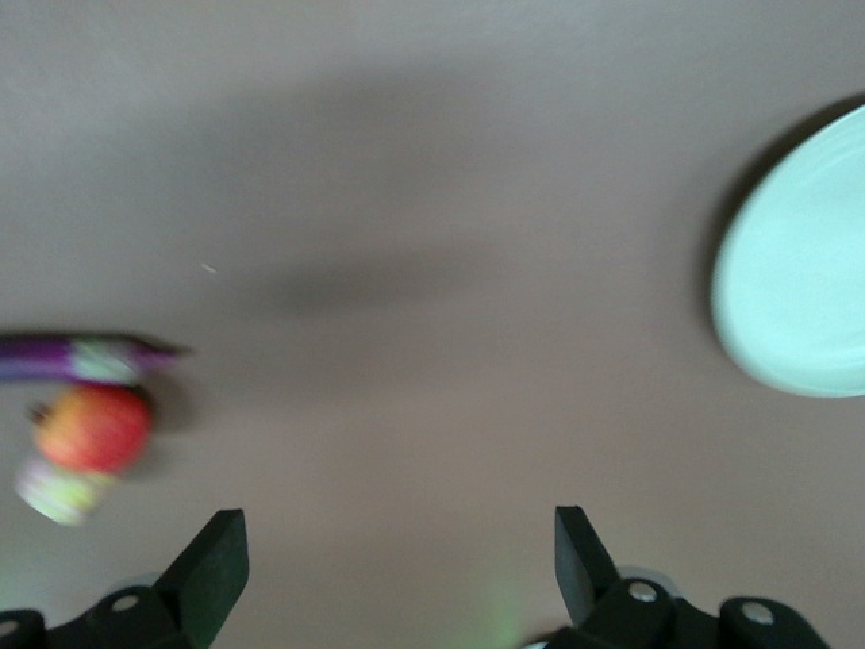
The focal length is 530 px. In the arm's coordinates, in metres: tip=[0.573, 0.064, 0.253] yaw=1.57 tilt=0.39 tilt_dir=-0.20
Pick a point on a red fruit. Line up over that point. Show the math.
Red fruit: at (95, 429)
Where the gripper would land: (444, 243)
Error right in the image ~ -0.284 m
Error up in the image ~ -0.142 m
Image right, in the arm's axes = (cos(yaw), sin(yaw)) = (cos(1.57), sin(1.57)) = (0.001, 1.000)
Image up, in the arm's axes = (-sin(yaw), cos(yaw)) = (-1.000, 0.001)
Move = error right * image right + error up * image up = -0.284 * (0.001, 1.000) + (-0.142) * (-1.000, 0.001) = (0.142, -0.284) m
New position = tip + move = (0.573, 0.064) + (0.142, -0.284) = (0.715, -0.220) m
Distance to move = sqrt(0.142**2 + (-0.284)**2) = 0.318 m
Lined up to begin with (within 0.02 m)? 0.318 >= 0.02, so no
